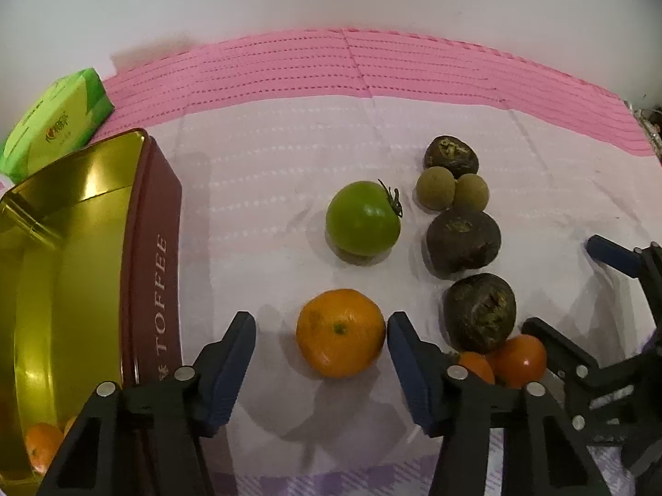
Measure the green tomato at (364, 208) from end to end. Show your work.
True span ≈ 3.6 cm
Endpoints: (364, 181), (364, 256)
Span in the image = 256 - 181 = 75 px
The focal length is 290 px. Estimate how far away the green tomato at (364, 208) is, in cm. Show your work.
Depth = focal length × true span / span in the image = 290 × 3.6 / 75 = 13.9 cm
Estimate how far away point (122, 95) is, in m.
0.231
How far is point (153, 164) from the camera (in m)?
0.131
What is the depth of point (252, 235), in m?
0.156
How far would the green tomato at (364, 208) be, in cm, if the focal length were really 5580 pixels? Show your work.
Depth = focal length × true span / span in the image = 5580 × 3.6 / 75 = 267.8 cm
